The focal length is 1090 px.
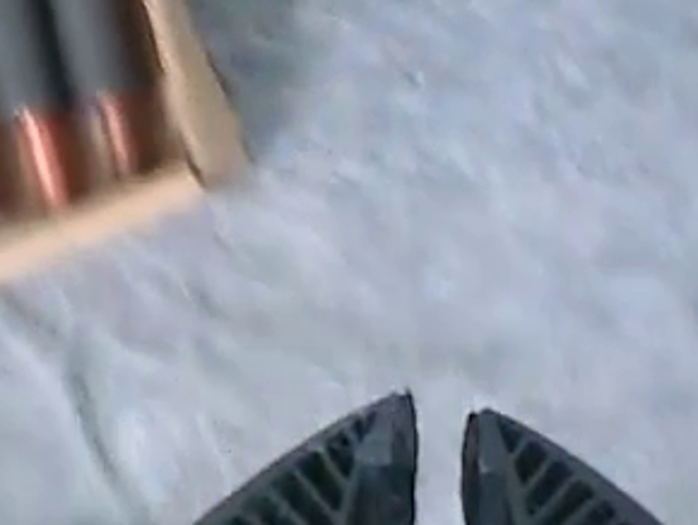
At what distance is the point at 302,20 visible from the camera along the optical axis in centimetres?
25.7

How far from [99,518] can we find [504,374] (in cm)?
10.7

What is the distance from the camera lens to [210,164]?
244mm

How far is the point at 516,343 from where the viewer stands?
25.5 cm

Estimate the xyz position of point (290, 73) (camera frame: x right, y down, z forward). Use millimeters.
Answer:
(-14, -44, 259)

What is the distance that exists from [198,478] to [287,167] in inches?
3.14

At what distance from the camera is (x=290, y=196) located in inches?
10.28

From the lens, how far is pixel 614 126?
0.24 metres

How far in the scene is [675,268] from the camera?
0.807 ft

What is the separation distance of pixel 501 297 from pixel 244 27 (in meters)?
0.09

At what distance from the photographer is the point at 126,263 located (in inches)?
10.67

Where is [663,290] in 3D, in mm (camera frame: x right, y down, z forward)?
(73, 7, 247)

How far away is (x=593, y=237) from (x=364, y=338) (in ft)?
0.20

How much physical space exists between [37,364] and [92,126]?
0.06 metres

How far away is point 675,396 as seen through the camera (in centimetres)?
25.0

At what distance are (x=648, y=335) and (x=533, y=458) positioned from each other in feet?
0.45

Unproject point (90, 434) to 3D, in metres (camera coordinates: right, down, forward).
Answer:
(-0.063, 0.042, 0.279)

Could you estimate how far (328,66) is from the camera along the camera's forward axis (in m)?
0.26
